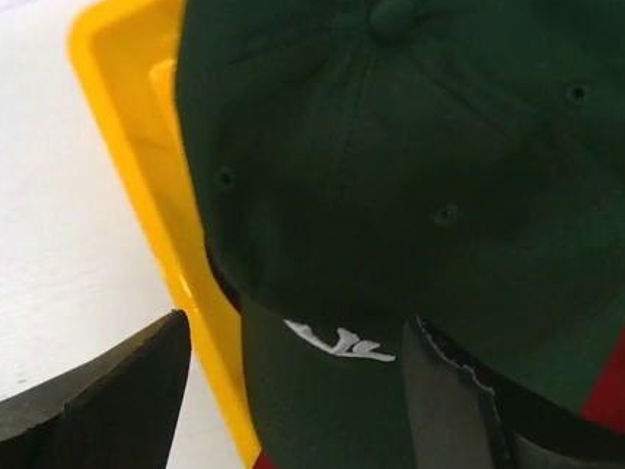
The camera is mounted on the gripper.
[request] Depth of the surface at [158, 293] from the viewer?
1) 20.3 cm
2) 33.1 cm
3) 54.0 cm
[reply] 2
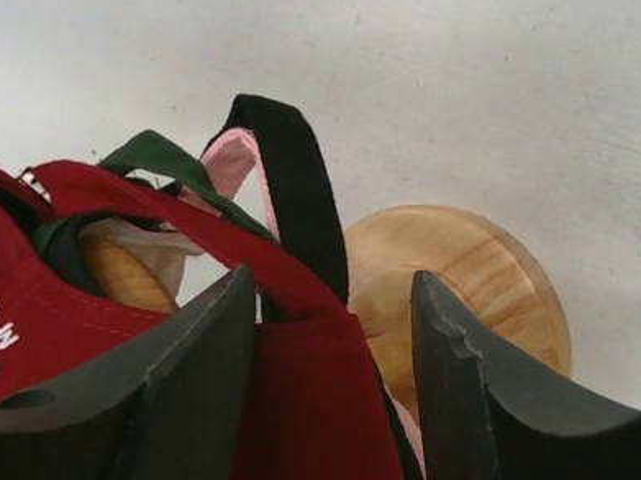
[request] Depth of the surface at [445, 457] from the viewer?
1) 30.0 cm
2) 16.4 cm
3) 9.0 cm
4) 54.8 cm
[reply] 3
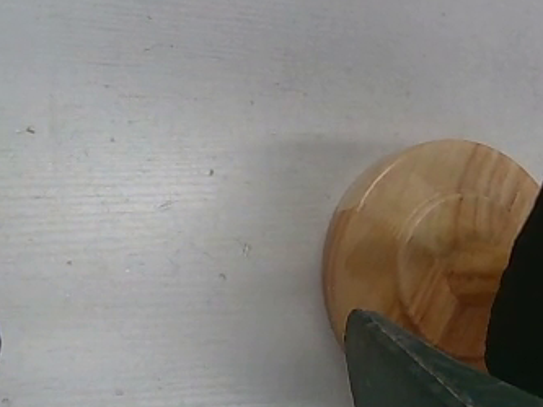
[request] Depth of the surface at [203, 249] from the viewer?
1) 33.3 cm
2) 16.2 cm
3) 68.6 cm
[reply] 1
